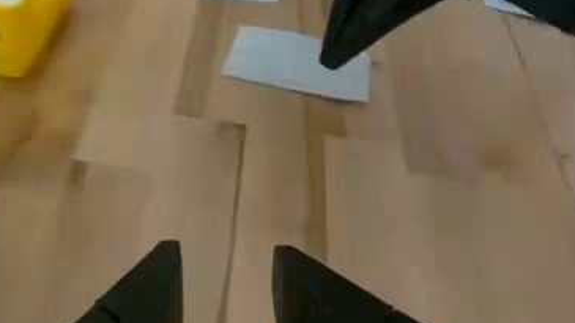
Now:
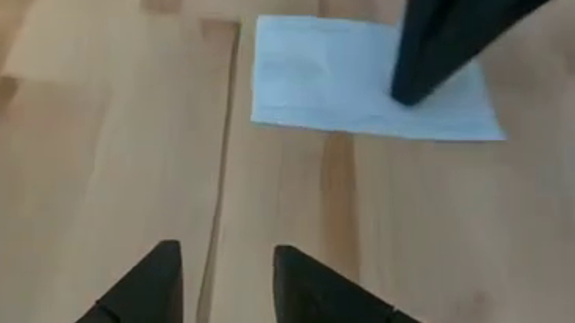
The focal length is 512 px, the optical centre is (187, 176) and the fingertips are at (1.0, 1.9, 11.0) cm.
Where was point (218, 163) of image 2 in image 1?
[230, 228]
